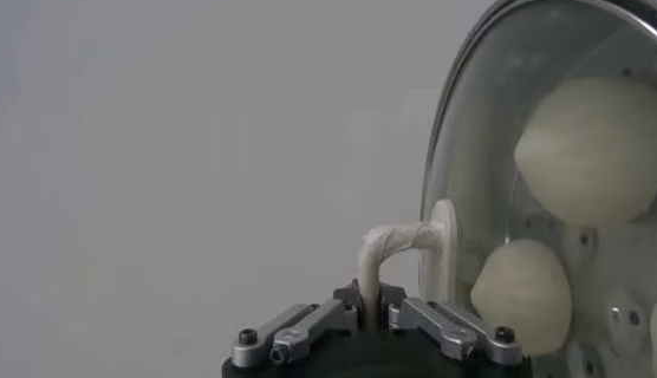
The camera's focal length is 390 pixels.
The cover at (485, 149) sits 27.0 centimetres from the camera.
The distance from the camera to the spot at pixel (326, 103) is 45.9 centimetres.
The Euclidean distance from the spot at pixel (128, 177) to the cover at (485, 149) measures 37.8 centimetres.
